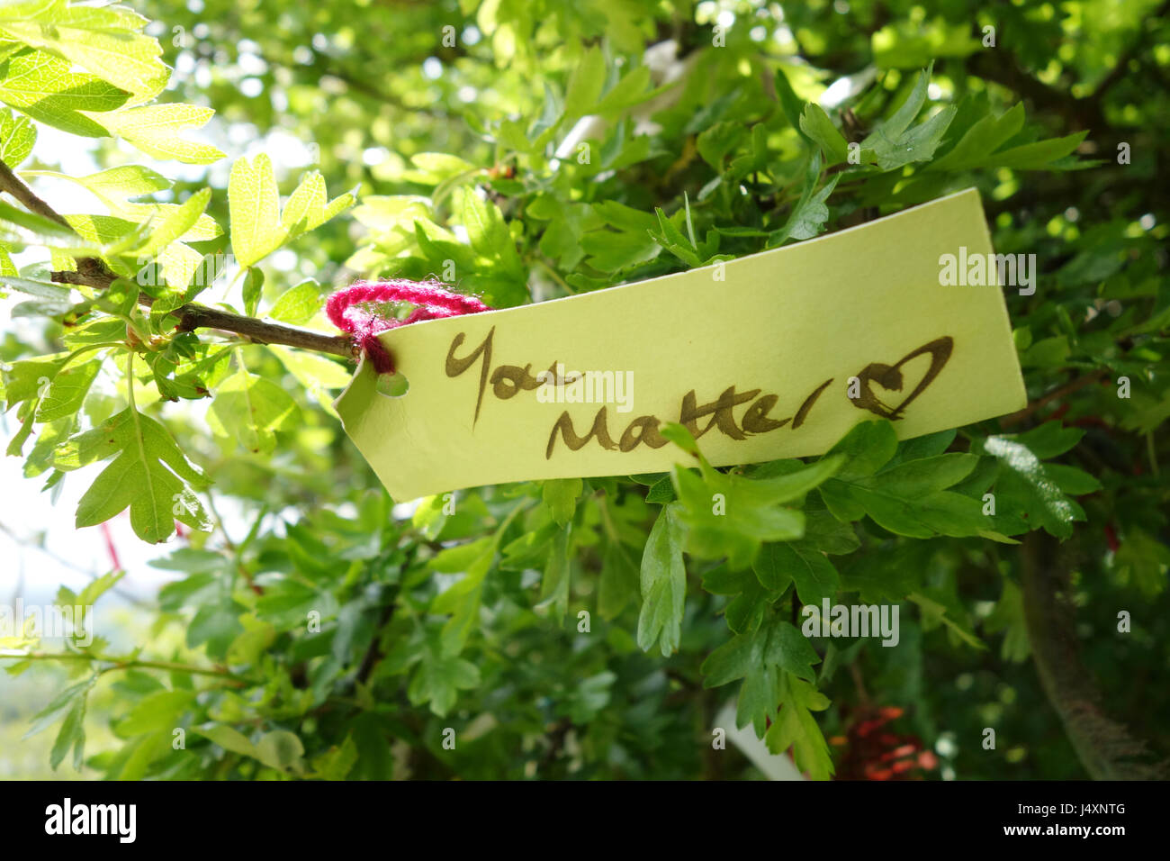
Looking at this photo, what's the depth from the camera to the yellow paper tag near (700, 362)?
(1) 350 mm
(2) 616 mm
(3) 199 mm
(3)

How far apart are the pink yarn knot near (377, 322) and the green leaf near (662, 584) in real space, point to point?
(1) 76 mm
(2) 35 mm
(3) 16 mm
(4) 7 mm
(1)

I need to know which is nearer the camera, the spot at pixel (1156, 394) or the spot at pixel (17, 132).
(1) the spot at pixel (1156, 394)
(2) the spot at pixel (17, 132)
(2)

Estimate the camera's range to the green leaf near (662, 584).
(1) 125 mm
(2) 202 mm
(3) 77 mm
(2)

